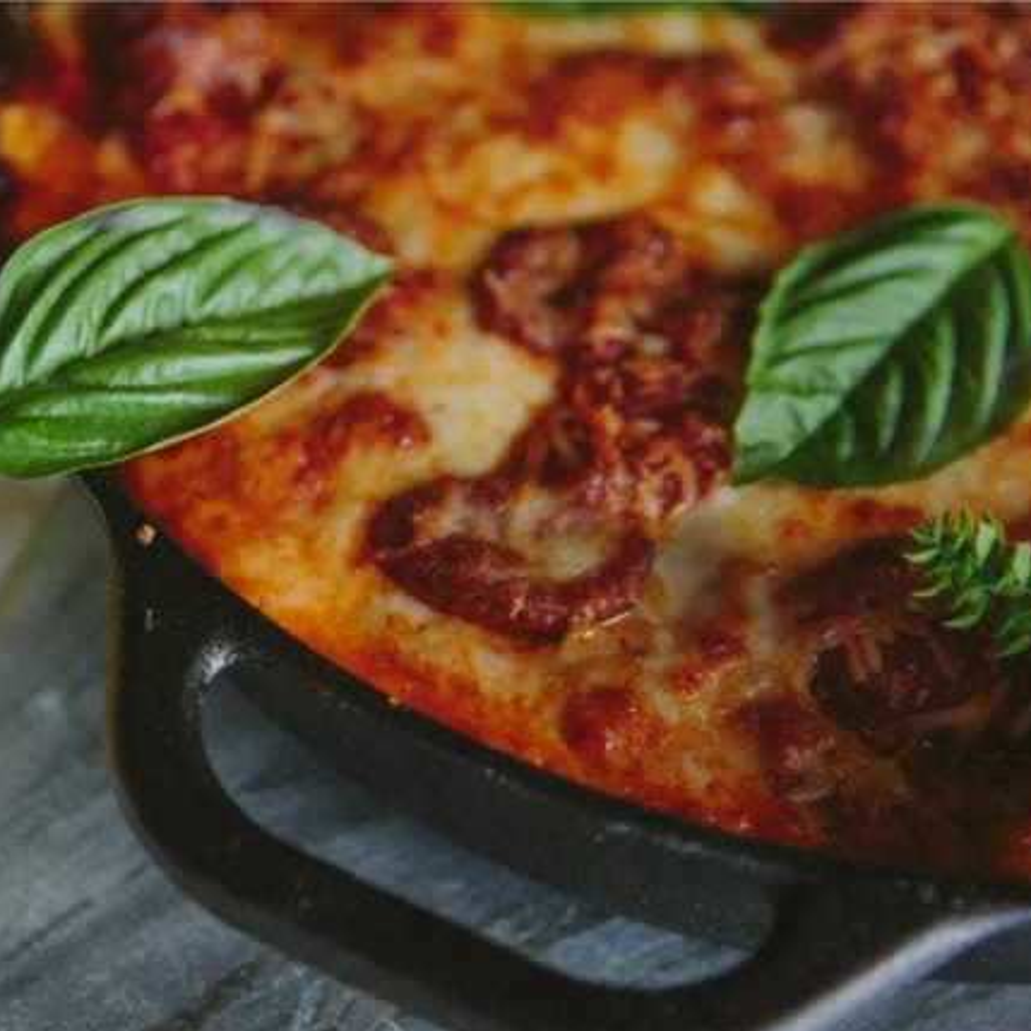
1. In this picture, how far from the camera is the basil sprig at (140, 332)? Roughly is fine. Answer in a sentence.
The estimated depth of the basil sprig at (140, 332) from the camera is 55 centimetres.
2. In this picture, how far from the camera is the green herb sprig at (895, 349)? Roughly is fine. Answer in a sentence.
The estimated depth of the green herb sprig at (895, 349) from the camera is 56 centimetres.
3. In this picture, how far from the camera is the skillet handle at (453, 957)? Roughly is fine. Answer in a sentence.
The estimated depth of the skillet handle at (453, 957) from the camera is 51 centimetres.
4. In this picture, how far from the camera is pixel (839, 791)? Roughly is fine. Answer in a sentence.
The estimated depth of pixel (839, 791) from the camera is 54 centimetres.
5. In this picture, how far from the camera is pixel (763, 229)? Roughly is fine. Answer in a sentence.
The estimated depth of pixel (763, 229) from the camera is 60 centimetres.
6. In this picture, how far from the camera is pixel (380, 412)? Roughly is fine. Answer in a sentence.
The estimated depth of pixel (380, 412) from the camera is 57 centimetres.
